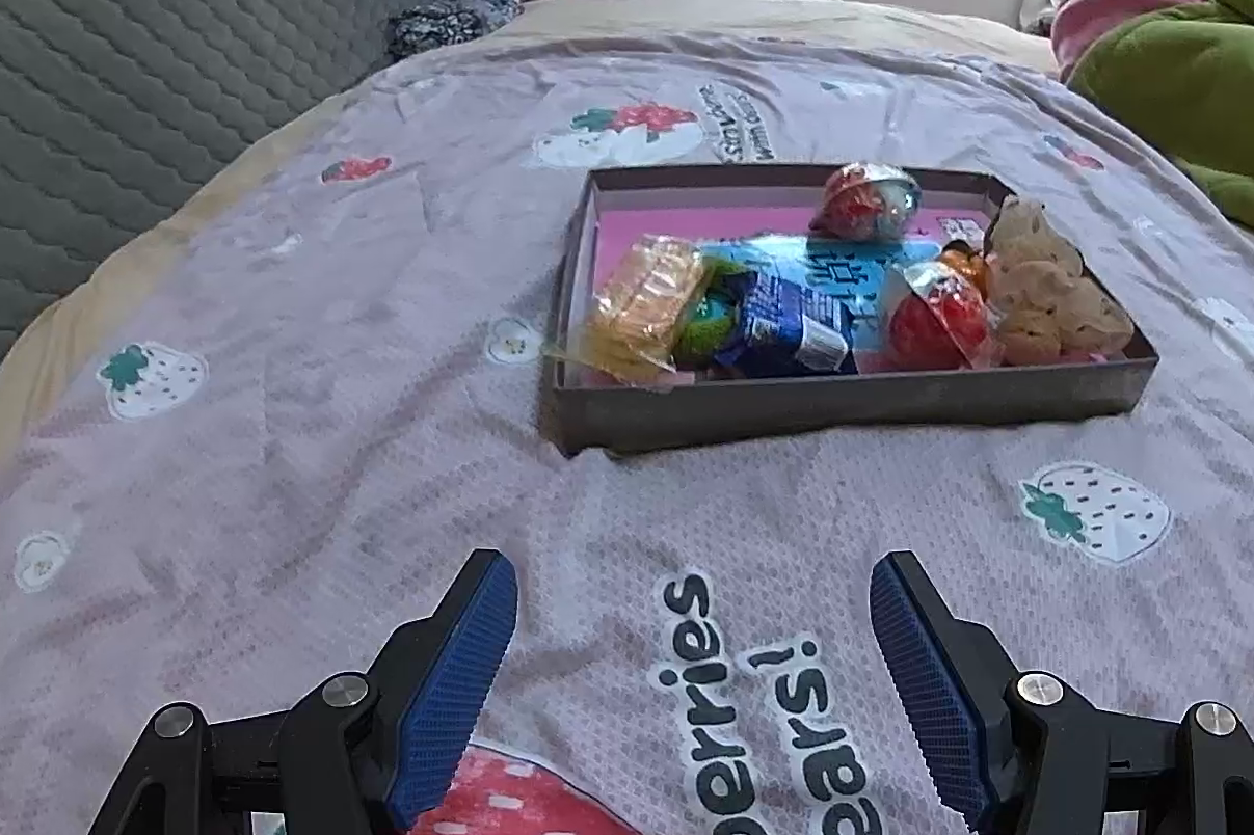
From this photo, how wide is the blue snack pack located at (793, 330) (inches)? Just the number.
2.1
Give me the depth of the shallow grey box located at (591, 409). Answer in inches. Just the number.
10.1
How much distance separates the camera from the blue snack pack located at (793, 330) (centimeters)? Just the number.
26.9
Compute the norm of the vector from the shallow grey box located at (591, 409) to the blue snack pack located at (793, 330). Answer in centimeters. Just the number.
9.0
